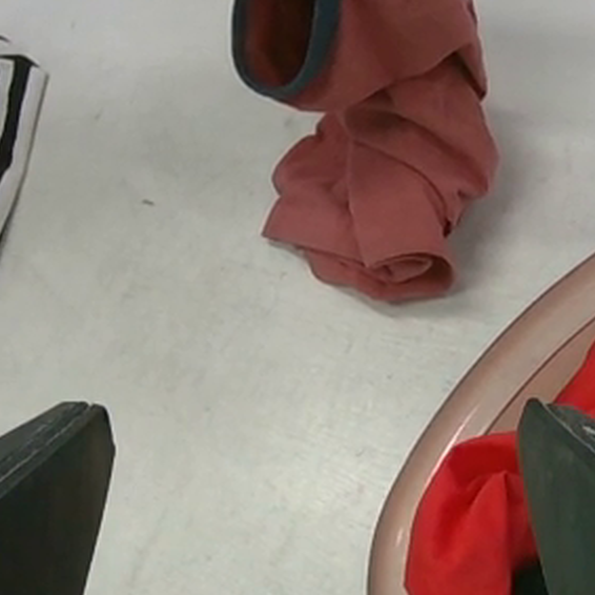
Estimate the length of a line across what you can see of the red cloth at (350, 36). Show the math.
Actual size ≈ 13.2 cm
Edge pixels: (235, 60), (474, 12)
Size in pixels = √((474 − 235)² + (60 − 12)²) = 244 px
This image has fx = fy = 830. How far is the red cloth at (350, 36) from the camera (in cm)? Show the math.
Depth = focal length × actual size / size in pixels = 830 × 13.2 / 244 = 44.9 cm
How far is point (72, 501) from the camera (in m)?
0.123
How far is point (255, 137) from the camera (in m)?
0.654
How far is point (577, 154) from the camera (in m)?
0.549
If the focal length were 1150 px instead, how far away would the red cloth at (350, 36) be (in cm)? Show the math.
Depth = focal length × actual size / size in pixels = 1150 × 13.2 / 244 = 62.2 cm
